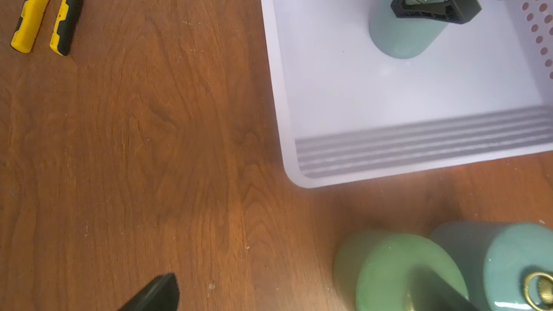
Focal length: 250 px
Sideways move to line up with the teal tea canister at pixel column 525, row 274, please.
right by 15.7 cm
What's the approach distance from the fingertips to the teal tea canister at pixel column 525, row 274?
5.3 cm
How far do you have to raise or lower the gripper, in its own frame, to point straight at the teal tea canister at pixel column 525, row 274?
down by 7.0 cm
